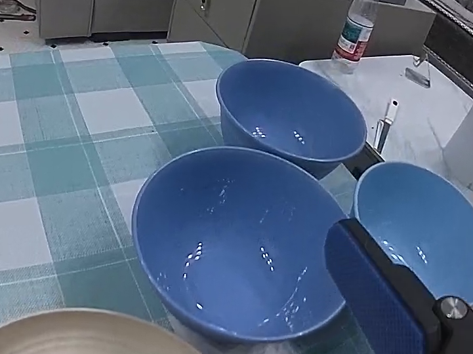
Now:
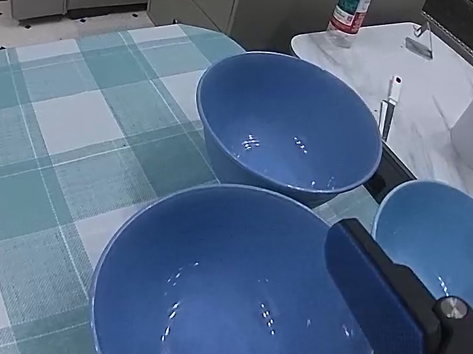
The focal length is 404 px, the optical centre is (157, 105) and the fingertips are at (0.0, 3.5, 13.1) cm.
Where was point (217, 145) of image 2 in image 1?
[232, 123]
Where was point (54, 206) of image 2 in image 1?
[93, 172]
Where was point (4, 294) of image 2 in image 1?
[48, 236]
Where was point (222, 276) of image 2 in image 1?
[232, 223]
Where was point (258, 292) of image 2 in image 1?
[261, 239]
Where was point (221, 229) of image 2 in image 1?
[233, 184]
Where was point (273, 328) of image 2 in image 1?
[272, 265]
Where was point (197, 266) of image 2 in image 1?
[211, 213]
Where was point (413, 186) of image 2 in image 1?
[390, 166]
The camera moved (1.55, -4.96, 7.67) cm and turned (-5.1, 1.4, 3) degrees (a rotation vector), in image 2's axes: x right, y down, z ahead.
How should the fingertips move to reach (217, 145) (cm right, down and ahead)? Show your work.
Match in image 1: (232, 123)
Lens distortion: small
Corrected for the turn = (232, 123) rotated by (5.1, -1.4, -3) degrees = (222, 83)
Parallax in y = 83 - 145 = -62 px
Pixels from centre = 83 - 105 = -22 px
Depth = (focal length * move down - pixels from centre * move ahead) / parallax = (404 * (-4.96) - (-22) * 7.67) / (-62) = (-2003.84 - (-168.74)) / (-62) = -1835.1 / (-62) = 29.6 cm
Right of the camera = (x - centre x) * depth / focal length = (217 - 157) * 29.6 / 404 = 4.4 cm
Down from the camera = (y - centre y) * depth / focal length = (145 - 105) * 29.6 / 404 = 2.9 cm
Offset = (right, down, depth) - fingertips = (4.4, 2.9, 29.6) - (0.0, 3.5, 13.1) = (4.4, -0.6, 16.5) cm
Is that point where the fingertips would close? no
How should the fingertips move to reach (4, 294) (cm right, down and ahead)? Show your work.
Match in image 1: (48, 236)
Lens distortion: too large to triangulate
Depth: about 25.9 cm
Right of the camera: about -11.3 cm
Down from the camera: about 14.0 cm
Offset = (right, down, depth) - fingertips = (-11.3, 14.0, 25.9) - (0.0, 3.5, 13.1) = (-11.3, 10.5, 12.8) cm
Is that point where the fingertips would close? no
